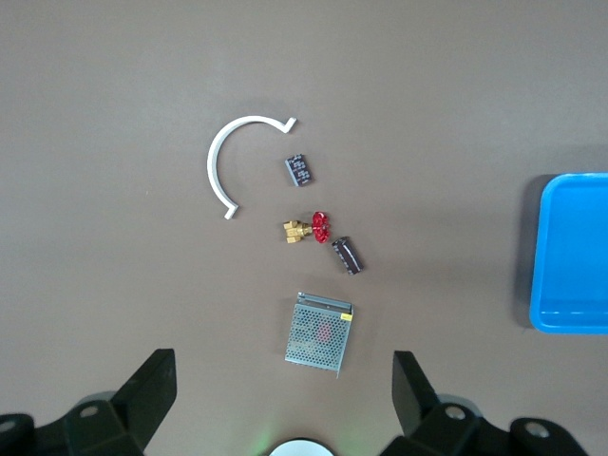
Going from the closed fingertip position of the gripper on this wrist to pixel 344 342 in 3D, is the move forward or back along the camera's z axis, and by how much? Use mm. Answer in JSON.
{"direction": "forward", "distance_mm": 467}

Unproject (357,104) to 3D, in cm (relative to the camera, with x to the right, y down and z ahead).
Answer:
(8.1, -20.6, 59.1)

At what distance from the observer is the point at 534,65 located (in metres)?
0.56

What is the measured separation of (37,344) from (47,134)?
0.41m

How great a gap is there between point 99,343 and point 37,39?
549 millimetres

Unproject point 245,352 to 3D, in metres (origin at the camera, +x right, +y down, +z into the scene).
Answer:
(-0.116, 0.228, 0.692)

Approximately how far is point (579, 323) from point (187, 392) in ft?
2.35

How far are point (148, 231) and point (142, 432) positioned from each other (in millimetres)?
586

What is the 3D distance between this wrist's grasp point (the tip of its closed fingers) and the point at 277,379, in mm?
578

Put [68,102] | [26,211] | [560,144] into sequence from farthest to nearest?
1. [26,211]
2. [68,102]
3. [560,144]

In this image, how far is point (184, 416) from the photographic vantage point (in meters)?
0.73

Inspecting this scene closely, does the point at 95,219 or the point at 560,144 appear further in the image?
the point at 95,219

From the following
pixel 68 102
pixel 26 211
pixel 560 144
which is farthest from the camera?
pixel 26 211

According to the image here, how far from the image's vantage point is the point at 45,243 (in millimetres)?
679

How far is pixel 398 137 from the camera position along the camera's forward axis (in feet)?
1.96

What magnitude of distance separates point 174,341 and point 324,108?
19.92 inches

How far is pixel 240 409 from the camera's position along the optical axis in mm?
716

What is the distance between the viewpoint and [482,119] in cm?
58.2

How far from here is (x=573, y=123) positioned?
57.2cm

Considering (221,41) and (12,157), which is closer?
(221,41)

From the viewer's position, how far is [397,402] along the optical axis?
0.14 metres

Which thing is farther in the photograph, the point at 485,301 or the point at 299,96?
the point at 485,301

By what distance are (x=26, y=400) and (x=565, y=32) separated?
46.30 inches

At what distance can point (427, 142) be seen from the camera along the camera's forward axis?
59.5cm

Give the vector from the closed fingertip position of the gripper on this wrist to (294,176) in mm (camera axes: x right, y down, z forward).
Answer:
(-9, -152, 430)

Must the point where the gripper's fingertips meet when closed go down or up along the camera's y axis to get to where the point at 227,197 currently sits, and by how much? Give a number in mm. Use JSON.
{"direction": "up", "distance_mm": 123}

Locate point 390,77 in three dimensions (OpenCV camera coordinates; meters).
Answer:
(0.133, -0.244, 0.580)
